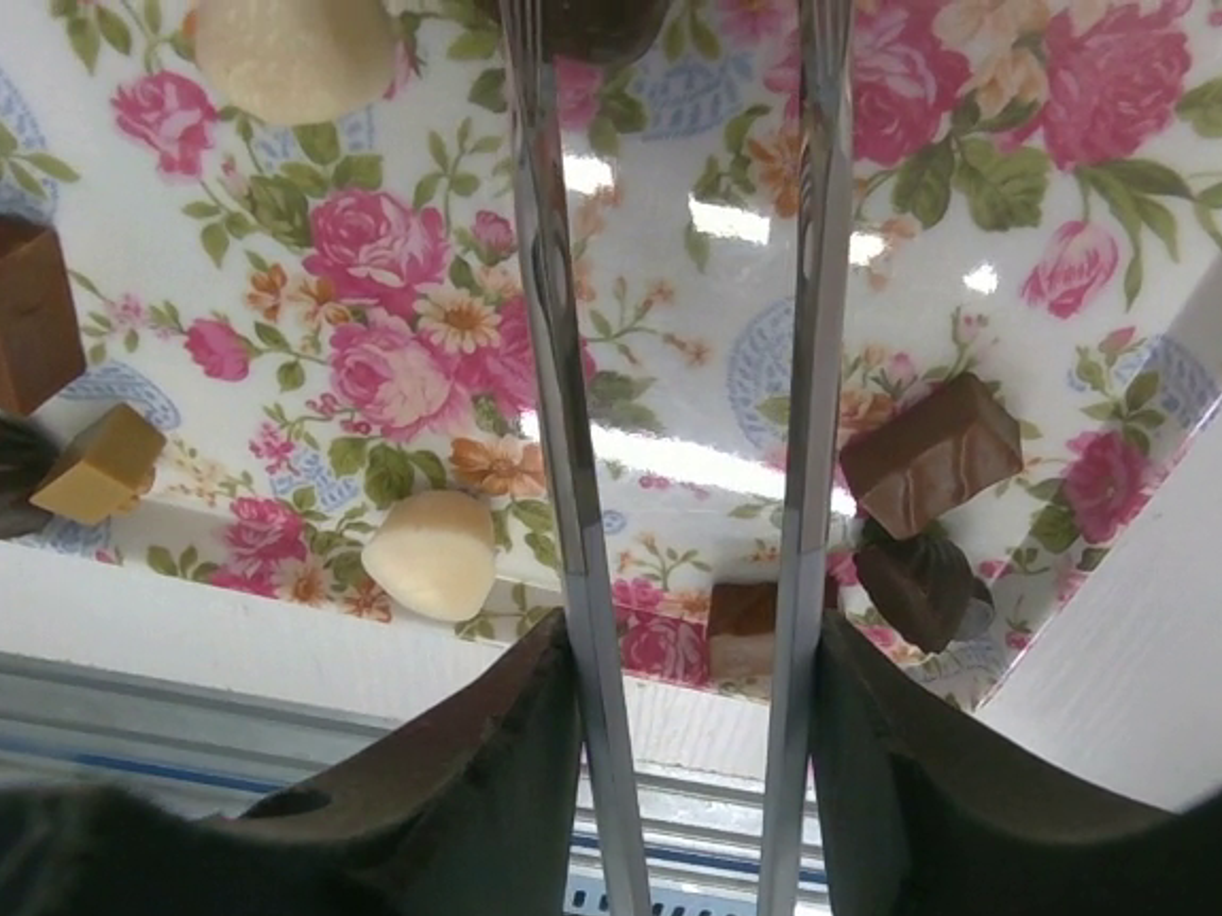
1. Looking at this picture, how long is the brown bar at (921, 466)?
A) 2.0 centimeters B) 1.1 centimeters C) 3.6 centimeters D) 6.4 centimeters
C
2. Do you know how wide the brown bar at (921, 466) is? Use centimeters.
2.3 centimeters
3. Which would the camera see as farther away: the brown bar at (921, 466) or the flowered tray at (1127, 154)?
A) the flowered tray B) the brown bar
B
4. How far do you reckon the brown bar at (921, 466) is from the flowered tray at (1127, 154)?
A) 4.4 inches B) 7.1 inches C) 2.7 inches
C
